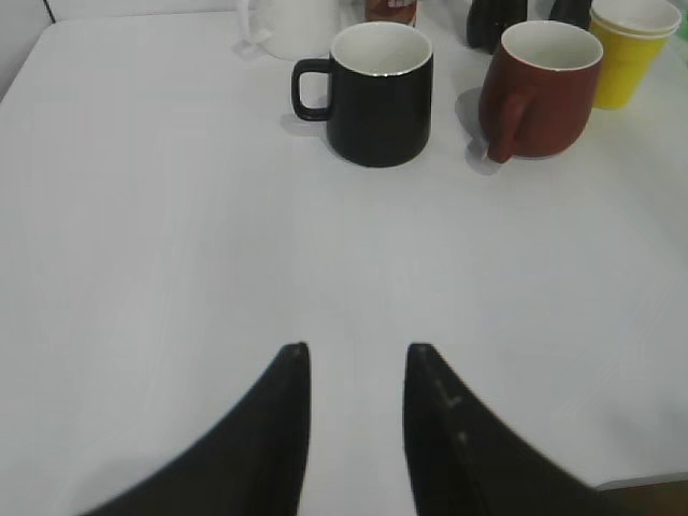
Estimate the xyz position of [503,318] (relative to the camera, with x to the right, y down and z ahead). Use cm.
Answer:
(10.1, 5.0, 33.7)

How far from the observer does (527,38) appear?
447 mm

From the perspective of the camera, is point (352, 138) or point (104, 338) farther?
point (352, 138)

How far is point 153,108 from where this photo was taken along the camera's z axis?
0.50m

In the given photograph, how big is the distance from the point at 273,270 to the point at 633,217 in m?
0.27

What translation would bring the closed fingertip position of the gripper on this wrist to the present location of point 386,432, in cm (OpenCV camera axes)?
(2.0, 6.9, 16.8)

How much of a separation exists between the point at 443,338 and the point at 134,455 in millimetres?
186

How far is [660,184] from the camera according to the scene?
42.3 centimetres

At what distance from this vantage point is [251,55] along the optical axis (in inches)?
22.41

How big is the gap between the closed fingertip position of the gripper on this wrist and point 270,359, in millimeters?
208

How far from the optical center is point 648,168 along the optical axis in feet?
1.43

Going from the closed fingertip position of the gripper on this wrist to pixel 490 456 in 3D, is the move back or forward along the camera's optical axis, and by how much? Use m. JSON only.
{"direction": "back", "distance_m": 0.046}

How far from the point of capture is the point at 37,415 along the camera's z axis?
29.8 centimetres

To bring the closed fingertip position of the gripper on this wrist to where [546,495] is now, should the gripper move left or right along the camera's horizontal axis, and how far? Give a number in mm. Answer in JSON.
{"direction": "right", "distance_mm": 22}

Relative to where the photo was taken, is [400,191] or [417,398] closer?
[417,398]

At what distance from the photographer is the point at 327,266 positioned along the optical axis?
1.206 ft

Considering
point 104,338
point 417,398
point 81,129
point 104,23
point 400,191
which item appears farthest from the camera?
point 104,23

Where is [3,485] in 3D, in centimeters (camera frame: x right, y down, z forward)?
(-17.5, 12.6, 27.3)

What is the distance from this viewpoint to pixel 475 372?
311 mm

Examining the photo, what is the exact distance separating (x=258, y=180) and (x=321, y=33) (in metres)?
0.21

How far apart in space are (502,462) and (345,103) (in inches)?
14.31

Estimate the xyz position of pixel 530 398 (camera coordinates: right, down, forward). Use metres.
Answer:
(0.105, 0.089, 0.300)

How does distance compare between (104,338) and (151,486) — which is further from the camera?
(104,338)

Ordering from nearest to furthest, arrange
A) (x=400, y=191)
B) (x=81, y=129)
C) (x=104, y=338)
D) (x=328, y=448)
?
(x=328, y=448) < (x=104, y=338) < (x=400, y=191) < (x=81, y=129)

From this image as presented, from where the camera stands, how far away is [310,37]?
548mm

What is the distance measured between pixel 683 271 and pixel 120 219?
40.1cm

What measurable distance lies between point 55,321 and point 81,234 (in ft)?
0.25
